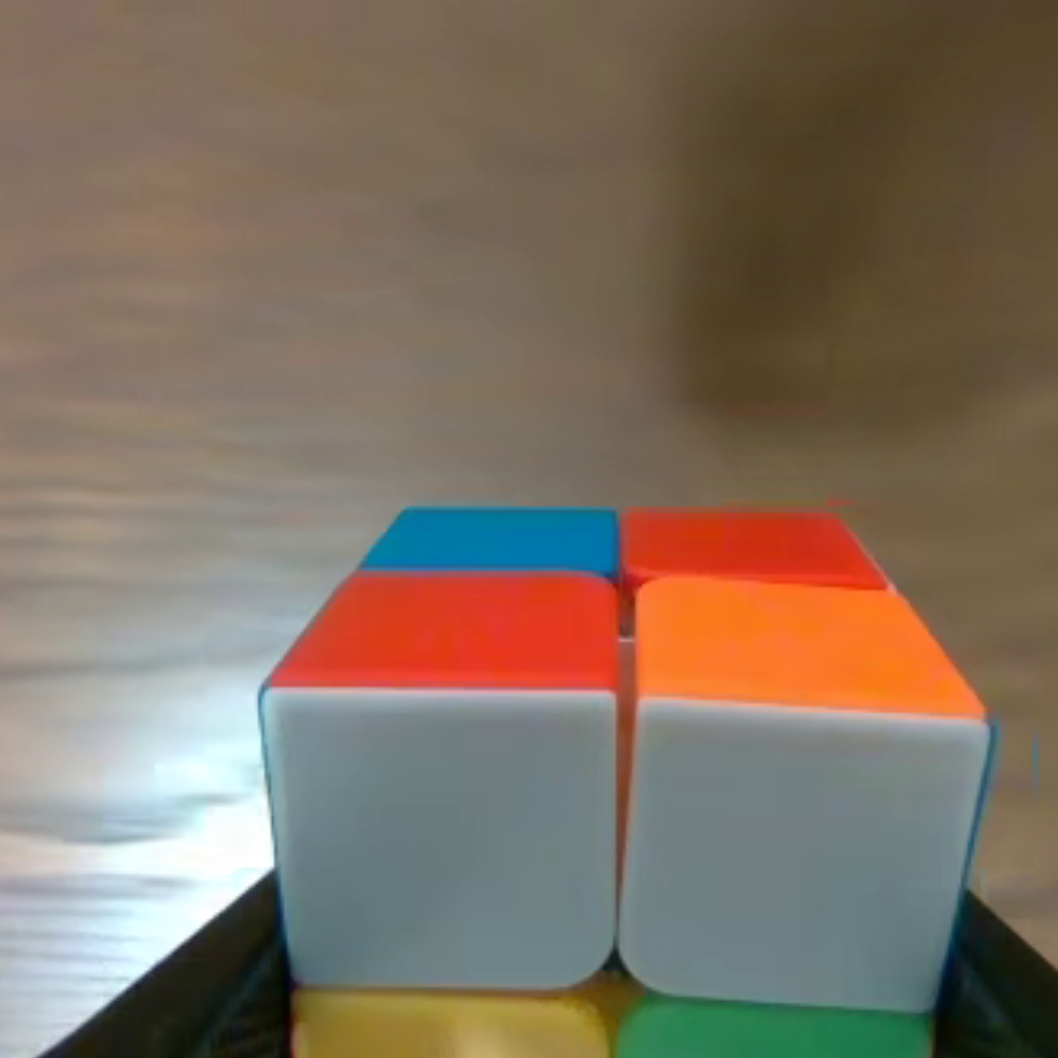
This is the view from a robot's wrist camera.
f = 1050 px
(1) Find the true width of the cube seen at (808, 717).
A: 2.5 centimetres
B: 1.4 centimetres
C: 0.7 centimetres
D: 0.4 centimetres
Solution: A
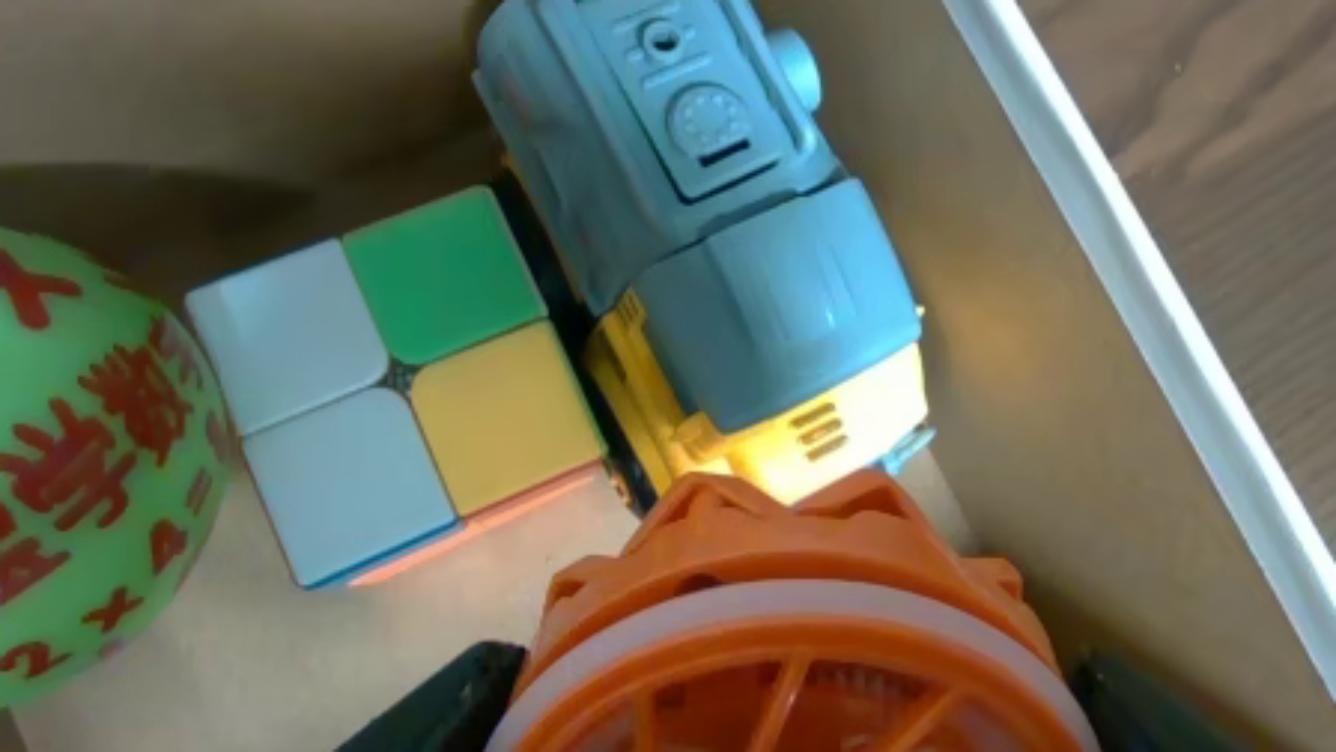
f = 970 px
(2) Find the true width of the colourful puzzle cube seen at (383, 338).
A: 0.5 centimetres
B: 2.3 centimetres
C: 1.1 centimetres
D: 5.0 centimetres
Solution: D
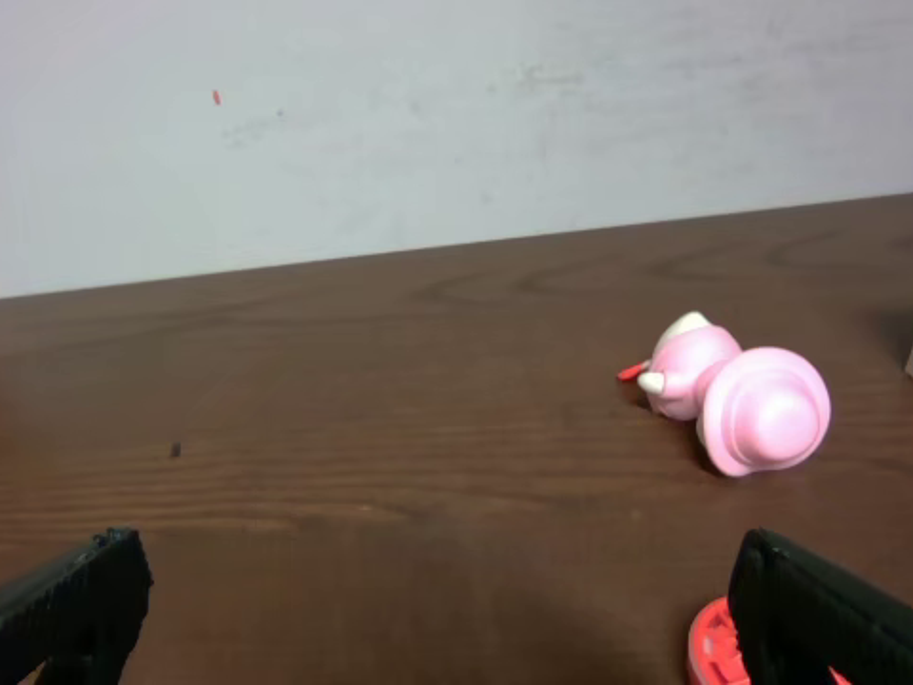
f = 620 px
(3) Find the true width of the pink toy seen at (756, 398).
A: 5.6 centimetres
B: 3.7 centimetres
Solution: A
